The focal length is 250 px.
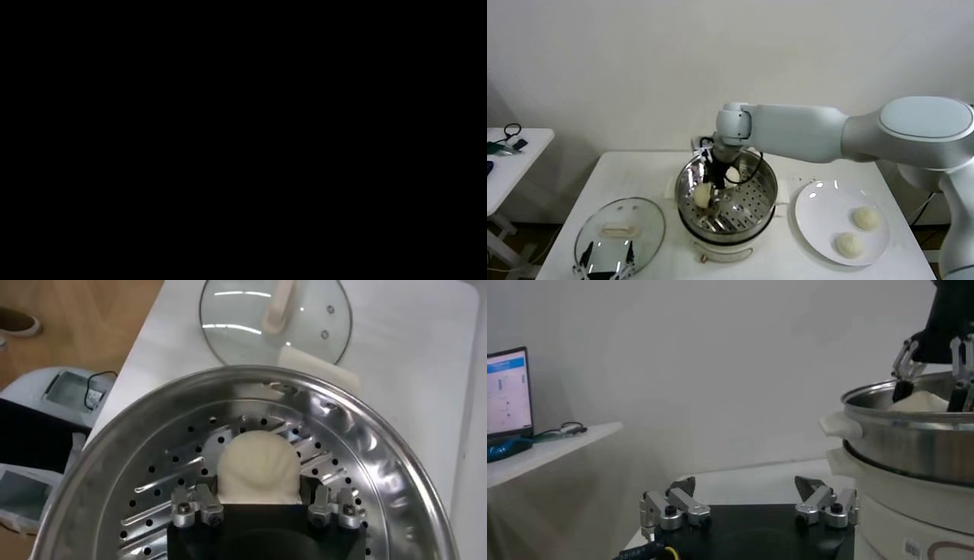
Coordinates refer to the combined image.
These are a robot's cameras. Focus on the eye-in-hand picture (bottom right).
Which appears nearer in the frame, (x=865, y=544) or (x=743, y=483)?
(x=865, y=544)

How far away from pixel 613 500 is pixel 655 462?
214mm

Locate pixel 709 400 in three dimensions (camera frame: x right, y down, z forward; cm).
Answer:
(-6.7, -6.2, 71.9)

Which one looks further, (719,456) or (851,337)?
(719,456)

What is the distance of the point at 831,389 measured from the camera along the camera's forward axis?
67.2cm

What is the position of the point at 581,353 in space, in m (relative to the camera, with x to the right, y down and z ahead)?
(-0.450, -0.204, 0.734)

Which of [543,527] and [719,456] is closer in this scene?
[719,456]

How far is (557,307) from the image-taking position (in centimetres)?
71.2

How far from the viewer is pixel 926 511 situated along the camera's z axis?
10.60 inches

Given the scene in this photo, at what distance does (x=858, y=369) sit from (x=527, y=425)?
899 mm

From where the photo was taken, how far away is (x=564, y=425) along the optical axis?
2.128 ft

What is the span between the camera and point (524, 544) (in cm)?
92.2

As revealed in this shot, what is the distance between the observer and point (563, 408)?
78.1 centimetres

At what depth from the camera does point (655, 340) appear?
0.699m

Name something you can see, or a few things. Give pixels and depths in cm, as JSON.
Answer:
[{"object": "lit screen", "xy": [506, 386], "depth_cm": 68.6}]

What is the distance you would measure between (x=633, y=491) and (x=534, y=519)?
414 millimetres

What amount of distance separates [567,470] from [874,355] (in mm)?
992

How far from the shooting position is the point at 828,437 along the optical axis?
2.302 feet
